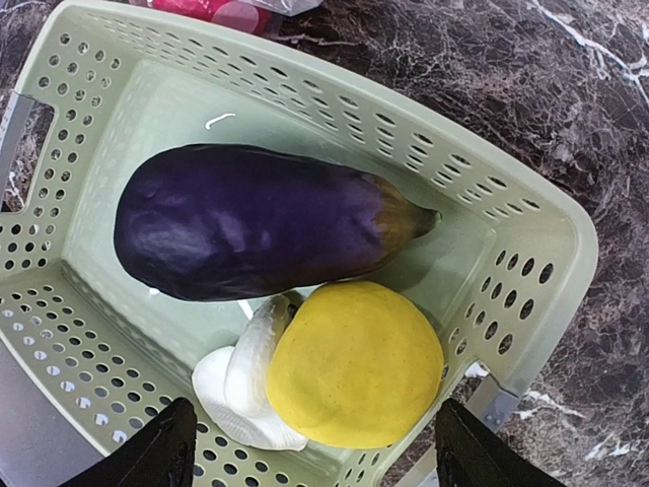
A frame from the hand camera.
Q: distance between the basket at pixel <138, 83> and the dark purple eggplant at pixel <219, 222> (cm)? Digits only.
15.8
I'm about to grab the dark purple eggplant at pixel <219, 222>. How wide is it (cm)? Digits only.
5.8
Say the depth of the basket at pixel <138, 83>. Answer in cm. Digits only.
20.5
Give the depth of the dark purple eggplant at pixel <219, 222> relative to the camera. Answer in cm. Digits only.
12.8
